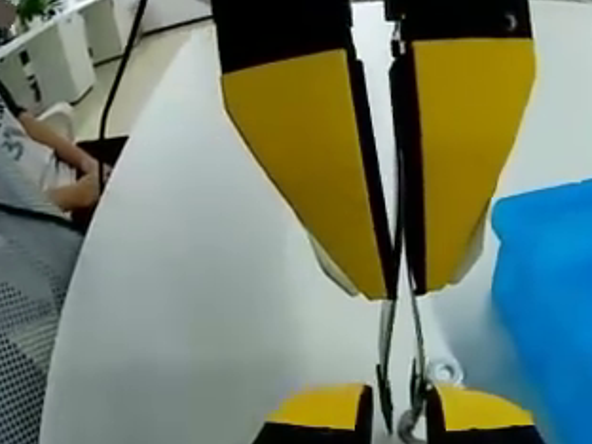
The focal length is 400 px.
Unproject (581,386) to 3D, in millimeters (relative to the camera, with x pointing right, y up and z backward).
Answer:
(87, -55, -96)

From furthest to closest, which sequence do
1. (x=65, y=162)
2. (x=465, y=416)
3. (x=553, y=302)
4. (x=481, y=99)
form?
(x=65, y=162)
(x=553, y=302)
(x=465, y=416)
(x=481, y=99)

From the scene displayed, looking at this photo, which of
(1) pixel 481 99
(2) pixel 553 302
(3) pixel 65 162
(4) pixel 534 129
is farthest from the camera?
(3) pixel 65 162

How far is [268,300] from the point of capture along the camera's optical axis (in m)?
0.20

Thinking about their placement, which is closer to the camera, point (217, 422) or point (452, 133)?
point (452, 133)

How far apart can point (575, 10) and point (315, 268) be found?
0.80 meters

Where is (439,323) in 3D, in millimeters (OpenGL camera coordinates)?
(63, -47, -169)

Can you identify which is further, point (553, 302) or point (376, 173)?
point (553, 302)

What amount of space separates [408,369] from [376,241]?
0.11m

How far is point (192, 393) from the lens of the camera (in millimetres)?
167

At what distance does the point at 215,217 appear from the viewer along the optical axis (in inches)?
10.12

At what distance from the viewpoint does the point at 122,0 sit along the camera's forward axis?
3.54m

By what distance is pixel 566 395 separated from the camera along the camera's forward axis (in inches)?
4.25

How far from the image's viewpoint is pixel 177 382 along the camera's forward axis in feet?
0.57

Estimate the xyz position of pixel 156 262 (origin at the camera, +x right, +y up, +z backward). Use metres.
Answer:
(-0.086, -0.025, -0.235)

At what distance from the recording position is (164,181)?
0.30m

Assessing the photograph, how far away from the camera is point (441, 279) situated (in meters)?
0.07

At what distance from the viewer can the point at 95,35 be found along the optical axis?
3.45 meters

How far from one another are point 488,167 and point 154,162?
0.31 metres

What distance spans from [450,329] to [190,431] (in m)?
0.12

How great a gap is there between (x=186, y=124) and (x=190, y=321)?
0.754 ft

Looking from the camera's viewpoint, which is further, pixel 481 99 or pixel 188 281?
pixel 188 281

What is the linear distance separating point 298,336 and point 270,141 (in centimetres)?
13.4
